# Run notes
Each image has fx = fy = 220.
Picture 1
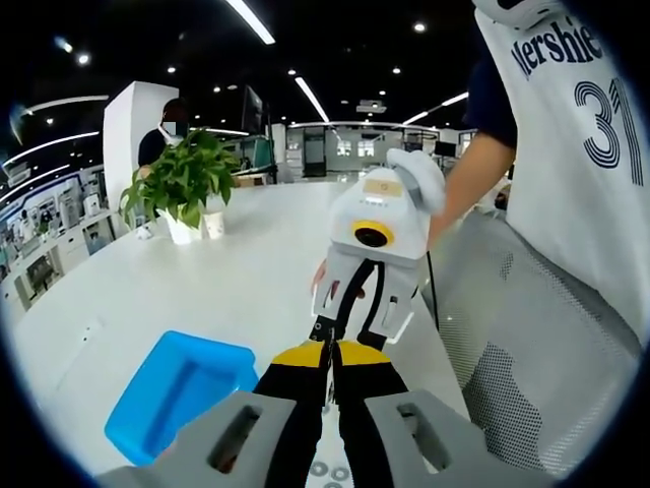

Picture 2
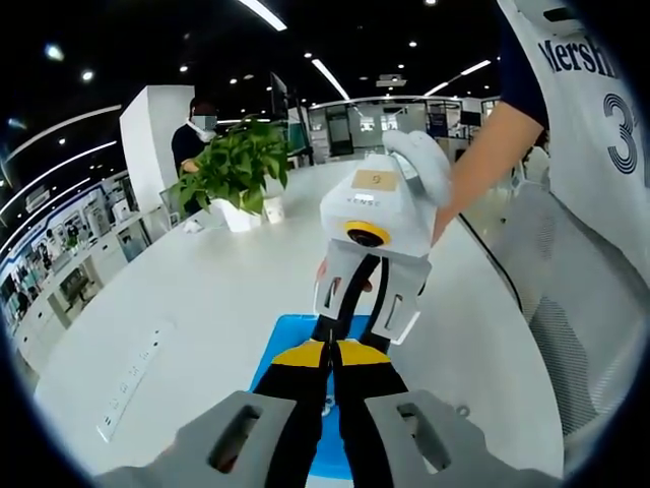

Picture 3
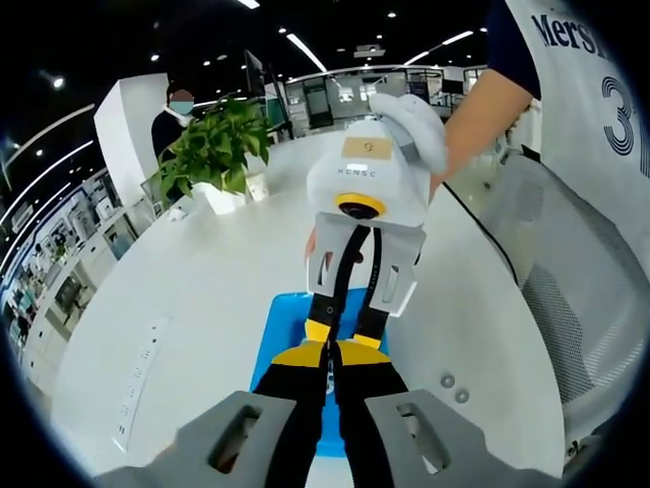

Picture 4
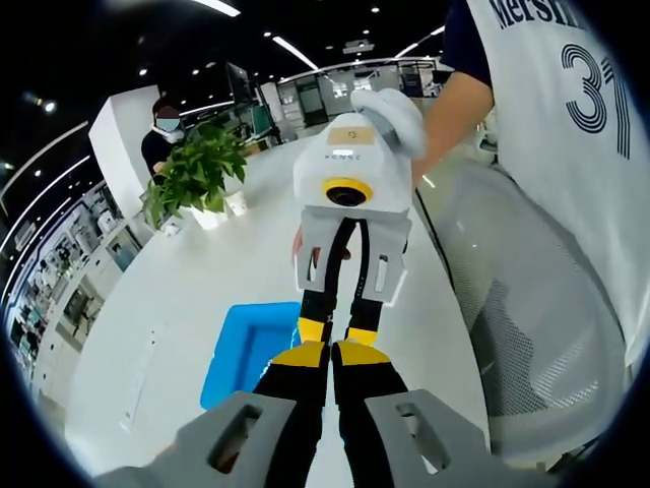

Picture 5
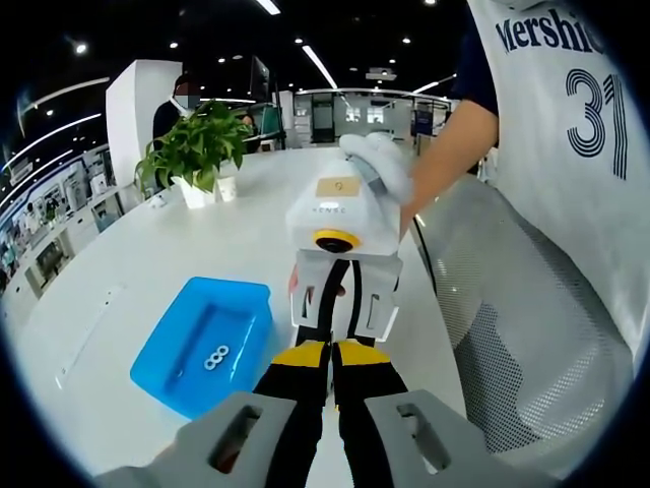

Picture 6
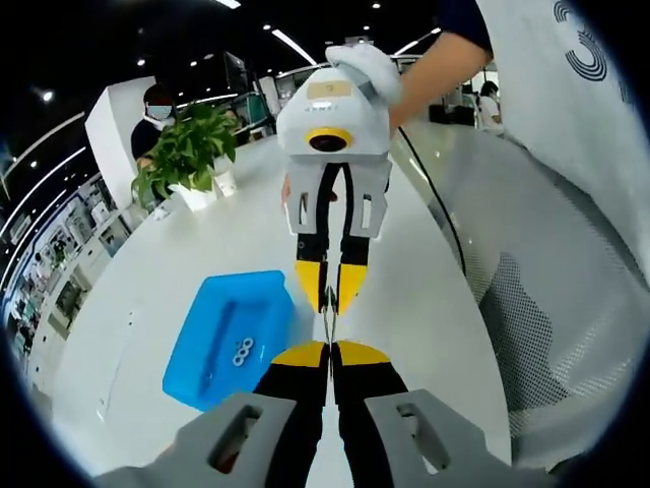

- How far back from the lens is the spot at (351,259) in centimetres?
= 16.2
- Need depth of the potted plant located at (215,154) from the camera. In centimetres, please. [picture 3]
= 45.5
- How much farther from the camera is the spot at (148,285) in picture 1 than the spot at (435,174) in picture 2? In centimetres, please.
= 24.2
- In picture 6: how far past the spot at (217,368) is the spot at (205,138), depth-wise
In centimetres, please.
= 27.2
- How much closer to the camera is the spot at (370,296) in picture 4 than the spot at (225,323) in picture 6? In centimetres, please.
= 10.6
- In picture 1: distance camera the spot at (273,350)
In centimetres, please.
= 24.0
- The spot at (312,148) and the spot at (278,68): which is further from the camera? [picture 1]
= spot at (312,148)
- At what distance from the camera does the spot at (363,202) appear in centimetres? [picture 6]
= 15.9
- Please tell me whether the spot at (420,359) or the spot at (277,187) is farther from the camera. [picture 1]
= spot at (277,187)
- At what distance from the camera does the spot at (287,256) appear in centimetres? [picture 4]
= 44.5
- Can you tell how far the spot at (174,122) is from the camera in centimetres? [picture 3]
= 94.3
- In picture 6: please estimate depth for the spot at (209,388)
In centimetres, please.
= 17.9
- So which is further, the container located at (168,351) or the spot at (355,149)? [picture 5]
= container located at (168,351)
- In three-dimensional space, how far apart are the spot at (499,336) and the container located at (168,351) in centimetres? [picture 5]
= 38.9
